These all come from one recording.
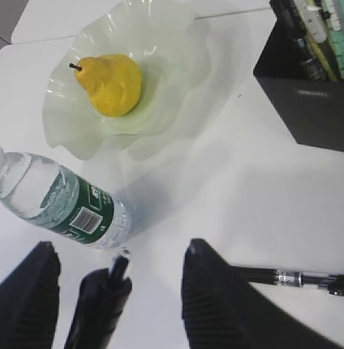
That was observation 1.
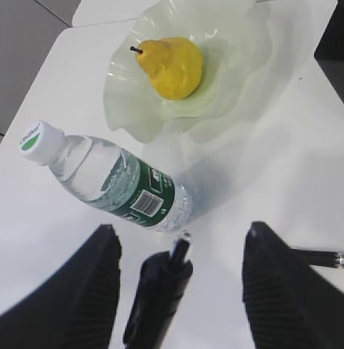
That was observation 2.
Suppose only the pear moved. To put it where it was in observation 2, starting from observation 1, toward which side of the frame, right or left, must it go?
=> right
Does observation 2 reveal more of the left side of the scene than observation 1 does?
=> yes
